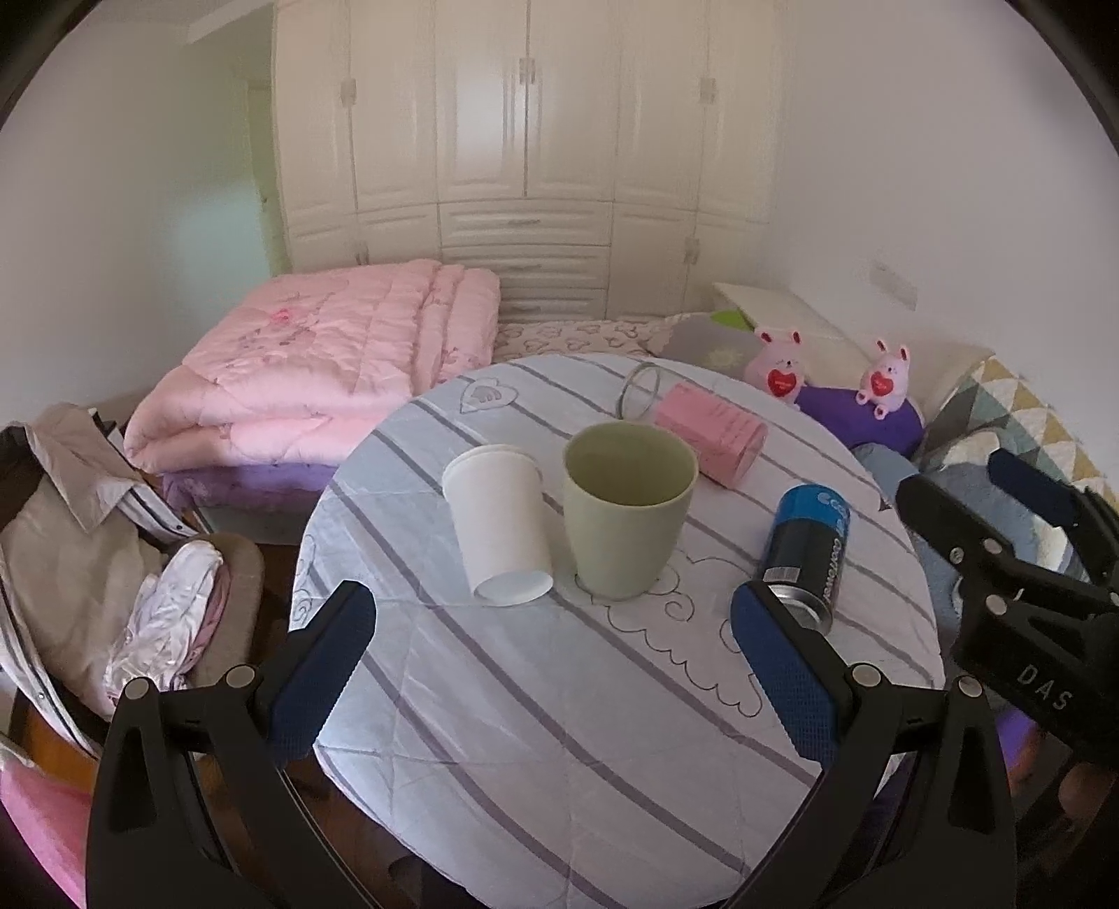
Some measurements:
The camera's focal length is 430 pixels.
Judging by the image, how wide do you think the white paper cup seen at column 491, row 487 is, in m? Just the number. 0.058
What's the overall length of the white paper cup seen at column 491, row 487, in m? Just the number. 0.108
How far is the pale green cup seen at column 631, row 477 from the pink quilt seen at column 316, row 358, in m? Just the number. 0.853
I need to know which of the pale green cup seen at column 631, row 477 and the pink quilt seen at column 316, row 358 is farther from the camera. pink quilt
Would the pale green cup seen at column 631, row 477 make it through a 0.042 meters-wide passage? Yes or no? no
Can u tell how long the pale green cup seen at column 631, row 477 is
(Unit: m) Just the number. 0.115
